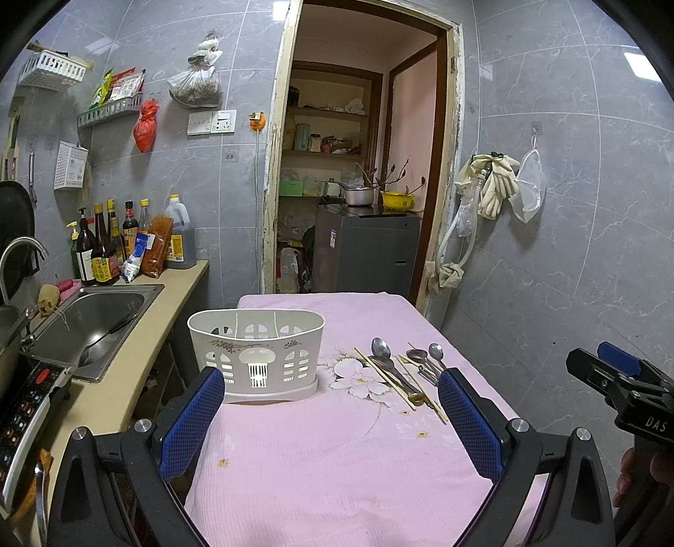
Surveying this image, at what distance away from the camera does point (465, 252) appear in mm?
1032

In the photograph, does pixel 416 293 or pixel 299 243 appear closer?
pixel 416 293

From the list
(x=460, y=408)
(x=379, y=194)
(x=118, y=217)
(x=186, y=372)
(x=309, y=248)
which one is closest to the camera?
(x=460, y=408)

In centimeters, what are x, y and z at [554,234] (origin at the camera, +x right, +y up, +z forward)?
(69.5, 14.2, 62.7)

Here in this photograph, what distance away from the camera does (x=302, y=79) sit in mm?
1816

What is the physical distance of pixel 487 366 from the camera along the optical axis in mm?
908

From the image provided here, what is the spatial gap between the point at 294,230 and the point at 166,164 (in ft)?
4.800

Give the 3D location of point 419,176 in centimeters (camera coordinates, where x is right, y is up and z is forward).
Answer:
(51.0, 61.3, 151.6)

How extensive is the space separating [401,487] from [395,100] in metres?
2.238

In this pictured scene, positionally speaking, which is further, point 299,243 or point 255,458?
point 299,243

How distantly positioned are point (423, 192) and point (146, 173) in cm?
142.2

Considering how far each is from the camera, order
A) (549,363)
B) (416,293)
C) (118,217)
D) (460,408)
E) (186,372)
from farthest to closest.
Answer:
(416,293) → (186,372) → (118,217) → (549,363) → (460,408)

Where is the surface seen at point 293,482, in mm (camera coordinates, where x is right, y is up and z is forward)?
(-50, -241, 232)

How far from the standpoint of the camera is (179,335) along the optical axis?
0.951 m

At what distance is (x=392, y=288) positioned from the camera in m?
1.579

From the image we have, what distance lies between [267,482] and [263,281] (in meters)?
0.814

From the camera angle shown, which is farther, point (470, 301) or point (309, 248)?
point (309, 248)

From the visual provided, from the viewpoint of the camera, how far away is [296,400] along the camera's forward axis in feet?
1.207

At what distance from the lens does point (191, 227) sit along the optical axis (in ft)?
2.566

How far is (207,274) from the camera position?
91.3 cm

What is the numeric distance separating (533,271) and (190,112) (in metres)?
1.295

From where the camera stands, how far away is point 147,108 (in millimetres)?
589

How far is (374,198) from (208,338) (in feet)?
4.974
